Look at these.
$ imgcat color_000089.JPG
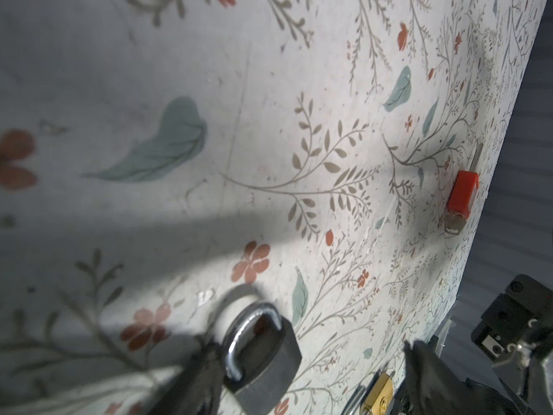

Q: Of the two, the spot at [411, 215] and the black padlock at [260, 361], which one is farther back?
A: the spot at [411, 215]
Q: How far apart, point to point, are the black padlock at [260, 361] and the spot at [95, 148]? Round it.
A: 0.08 meters
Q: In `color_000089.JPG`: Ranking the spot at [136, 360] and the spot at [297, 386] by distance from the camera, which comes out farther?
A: the spot at [297, 386]
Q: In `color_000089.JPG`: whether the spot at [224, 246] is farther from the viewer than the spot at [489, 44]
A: nope
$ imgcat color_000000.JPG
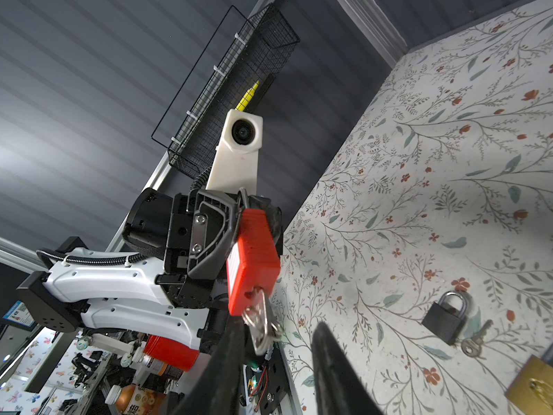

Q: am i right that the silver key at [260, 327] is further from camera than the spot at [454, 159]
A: nope
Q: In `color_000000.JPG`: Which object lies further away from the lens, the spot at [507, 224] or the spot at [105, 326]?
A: the spot at [105, 326]
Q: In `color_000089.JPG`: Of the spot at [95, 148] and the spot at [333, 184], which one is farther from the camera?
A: the spot at [333, 184]
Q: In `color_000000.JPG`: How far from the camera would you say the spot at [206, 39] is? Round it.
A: 0.57 meters
